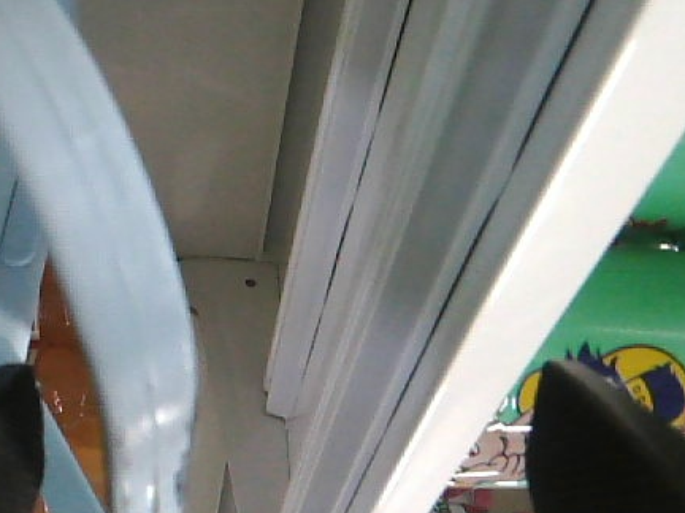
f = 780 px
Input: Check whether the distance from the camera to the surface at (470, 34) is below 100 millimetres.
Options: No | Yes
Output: No
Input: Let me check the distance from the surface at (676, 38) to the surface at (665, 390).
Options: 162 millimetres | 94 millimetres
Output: 162 millimetres
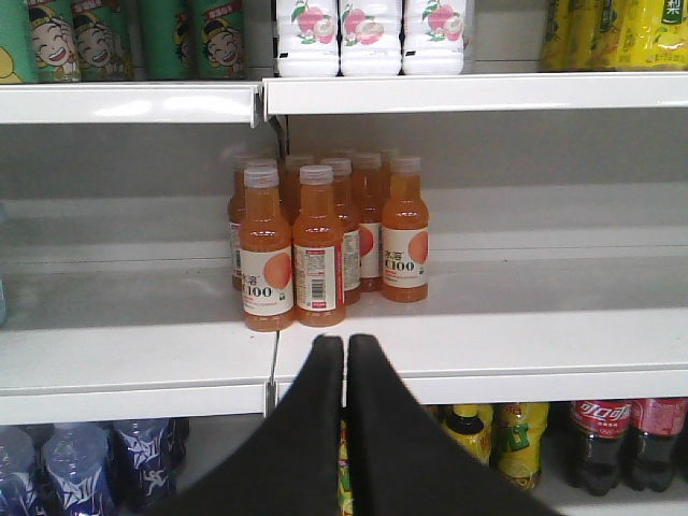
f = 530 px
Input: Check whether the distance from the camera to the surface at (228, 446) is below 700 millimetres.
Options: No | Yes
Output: No
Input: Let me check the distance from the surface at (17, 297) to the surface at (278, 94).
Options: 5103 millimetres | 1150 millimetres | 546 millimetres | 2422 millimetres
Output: 546 millimetres
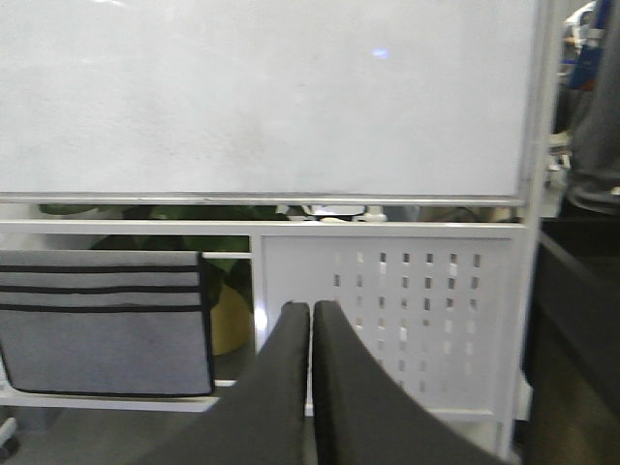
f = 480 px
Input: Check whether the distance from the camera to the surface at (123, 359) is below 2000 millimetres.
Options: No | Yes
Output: Yes
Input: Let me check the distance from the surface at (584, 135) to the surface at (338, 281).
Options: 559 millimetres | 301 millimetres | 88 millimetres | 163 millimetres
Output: 559 millimetres
